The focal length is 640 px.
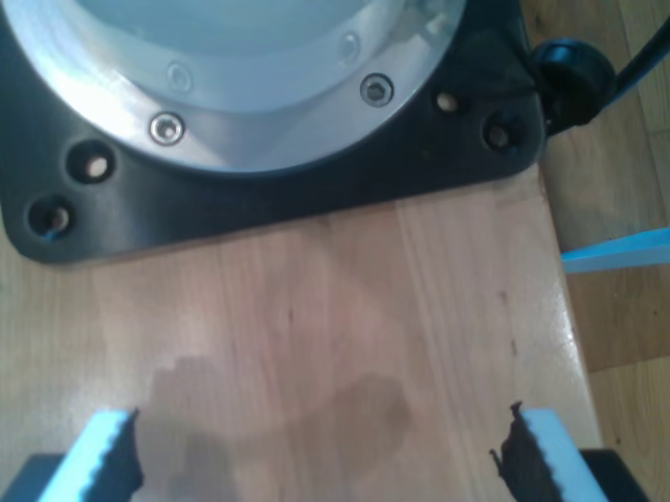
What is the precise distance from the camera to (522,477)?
119 millimetres

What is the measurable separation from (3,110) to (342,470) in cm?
13.1

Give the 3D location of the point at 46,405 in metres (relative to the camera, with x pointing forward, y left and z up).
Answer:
(0.170, 0.077, -0.040)

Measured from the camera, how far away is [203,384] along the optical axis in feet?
0.57

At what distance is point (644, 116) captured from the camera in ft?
3.25

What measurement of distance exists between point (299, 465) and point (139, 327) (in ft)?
0.19

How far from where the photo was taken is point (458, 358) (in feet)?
0.58

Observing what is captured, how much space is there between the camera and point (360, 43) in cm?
11.1

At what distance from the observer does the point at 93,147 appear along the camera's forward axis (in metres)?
0.16

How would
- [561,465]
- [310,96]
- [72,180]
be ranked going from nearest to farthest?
[561,465] < [310,96] < [72,180]

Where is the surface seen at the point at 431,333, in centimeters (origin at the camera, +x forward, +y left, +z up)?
(17.8, -2.7, -2.2)

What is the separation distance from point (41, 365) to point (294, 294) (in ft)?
0.23

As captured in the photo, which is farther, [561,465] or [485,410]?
[485,410]

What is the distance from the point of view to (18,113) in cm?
16.9

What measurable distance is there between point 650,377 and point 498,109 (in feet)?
2.96

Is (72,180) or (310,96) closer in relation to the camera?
(310,96)

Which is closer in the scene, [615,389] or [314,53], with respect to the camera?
[314,53]

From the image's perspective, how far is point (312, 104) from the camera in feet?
0.44

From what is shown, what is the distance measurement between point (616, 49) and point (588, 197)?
0.23m

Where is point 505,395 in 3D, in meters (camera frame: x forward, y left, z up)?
(0.179, -0.047, -0.039)

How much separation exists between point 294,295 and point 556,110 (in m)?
0.09

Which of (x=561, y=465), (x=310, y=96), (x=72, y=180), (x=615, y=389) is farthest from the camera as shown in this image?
(x=615, y=389)

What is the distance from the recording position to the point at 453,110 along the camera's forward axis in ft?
0.53
